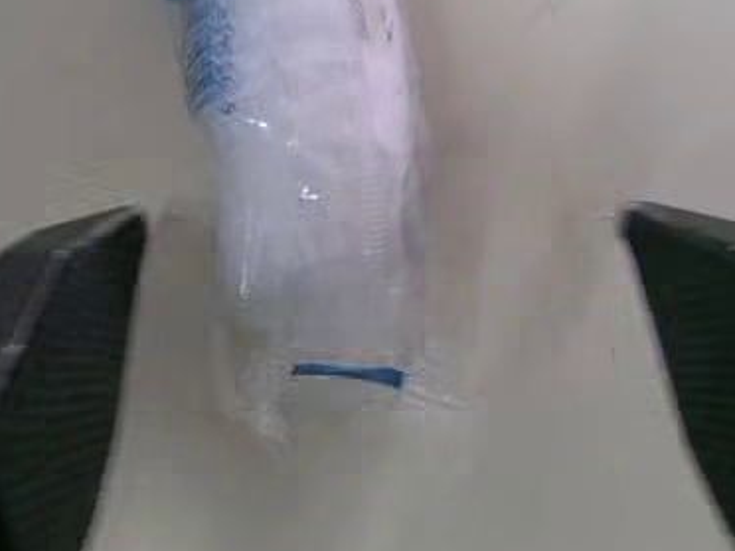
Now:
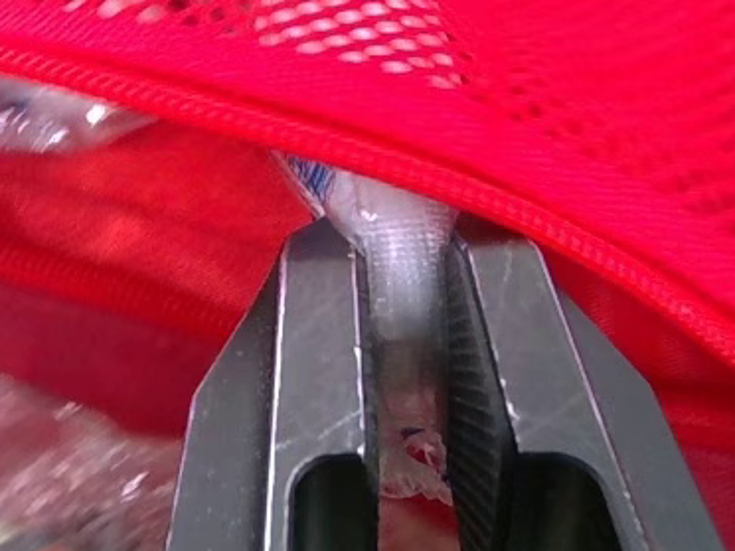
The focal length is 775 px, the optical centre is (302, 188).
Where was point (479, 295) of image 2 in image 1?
moved
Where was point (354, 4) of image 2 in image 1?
out of view
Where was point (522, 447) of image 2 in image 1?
on the gripper
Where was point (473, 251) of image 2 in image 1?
moved
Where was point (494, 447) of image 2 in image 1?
on the gripper
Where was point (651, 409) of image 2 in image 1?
on the gripper
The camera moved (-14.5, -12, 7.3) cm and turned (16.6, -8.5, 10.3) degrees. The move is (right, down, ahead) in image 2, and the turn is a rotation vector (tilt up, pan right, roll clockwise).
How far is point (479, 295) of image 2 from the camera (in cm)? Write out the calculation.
In image 1: it moved, so can't triangulate
Depth by eye: about 7.0 cm
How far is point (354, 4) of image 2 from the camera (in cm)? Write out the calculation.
In image 1: out of view, so can't triangulate
Depth by eye: about 9.7 cm
